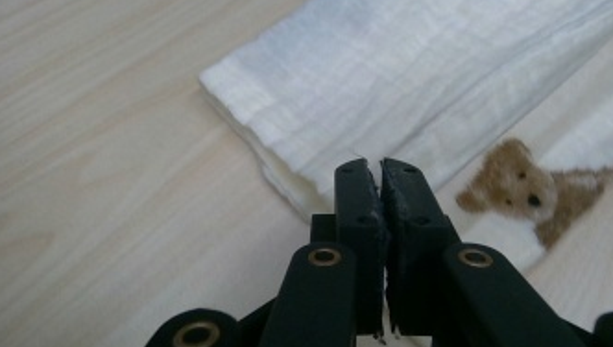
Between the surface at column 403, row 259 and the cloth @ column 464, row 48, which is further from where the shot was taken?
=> The cloth @ column 464, row 48
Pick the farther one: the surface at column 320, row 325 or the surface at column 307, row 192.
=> The surface at column 307, row 192
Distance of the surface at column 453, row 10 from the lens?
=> 18.7 centimetres
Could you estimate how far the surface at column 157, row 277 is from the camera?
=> 15.3 centimetres
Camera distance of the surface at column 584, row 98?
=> 16.3 centimetres
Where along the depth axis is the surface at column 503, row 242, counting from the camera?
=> 14.1 centimetres
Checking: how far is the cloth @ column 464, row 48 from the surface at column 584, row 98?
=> 5.6 centimetres
